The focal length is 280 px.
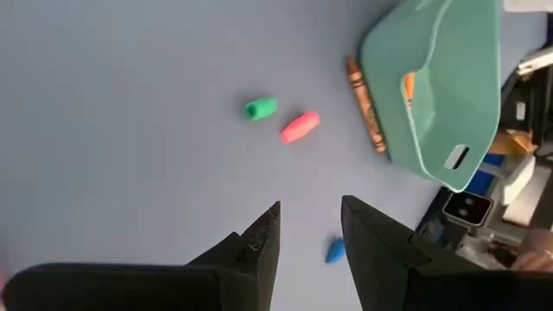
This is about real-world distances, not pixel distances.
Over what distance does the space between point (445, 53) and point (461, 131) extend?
7.9 centimetres

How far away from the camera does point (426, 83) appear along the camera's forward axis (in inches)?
10.74

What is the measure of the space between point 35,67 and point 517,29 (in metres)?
0.581

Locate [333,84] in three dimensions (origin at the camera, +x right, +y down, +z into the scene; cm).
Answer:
(3.9, -5.3, 20.1)

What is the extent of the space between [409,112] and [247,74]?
11.9 cm

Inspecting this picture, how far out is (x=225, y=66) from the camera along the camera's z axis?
0.483ft

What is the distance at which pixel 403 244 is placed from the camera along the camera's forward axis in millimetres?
64

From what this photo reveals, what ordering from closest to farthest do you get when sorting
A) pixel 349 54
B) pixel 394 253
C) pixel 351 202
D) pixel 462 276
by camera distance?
pixel 462 276 → pixel 394 253 → pixel 351 202 → pixel 349 54

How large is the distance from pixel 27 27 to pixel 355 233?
133mm

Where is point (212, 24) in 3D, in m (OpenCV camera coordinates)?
(-0.033, -0.067, 0.138)

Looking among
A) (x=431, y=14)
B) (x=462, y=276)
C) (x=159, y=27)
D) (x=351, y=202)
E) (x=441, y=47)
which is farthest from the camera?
(x=441, y=47)

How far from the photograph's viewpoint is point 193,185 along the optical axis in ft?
0.492

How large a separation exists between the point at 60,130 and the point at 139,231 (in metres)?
0.058

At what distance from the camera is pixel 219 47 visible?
5.63 inches

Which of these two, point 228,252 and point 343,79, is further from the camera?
point 343,79

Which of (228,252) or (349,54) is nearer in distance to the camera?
(228,252)

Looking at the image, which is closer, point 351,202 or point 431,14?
point 351,202

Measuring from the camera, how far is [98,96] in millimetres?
115

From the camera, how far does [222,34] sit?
14.3 cm

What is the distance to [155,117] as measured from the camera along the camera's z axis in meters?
0.131

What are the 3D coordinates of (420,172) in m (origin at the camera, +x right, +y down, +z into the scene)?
(0.118, 0.012, 0.233)

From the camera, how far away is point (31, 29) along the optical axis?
0.099 meters

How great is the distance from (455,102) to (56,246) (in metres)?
0.323
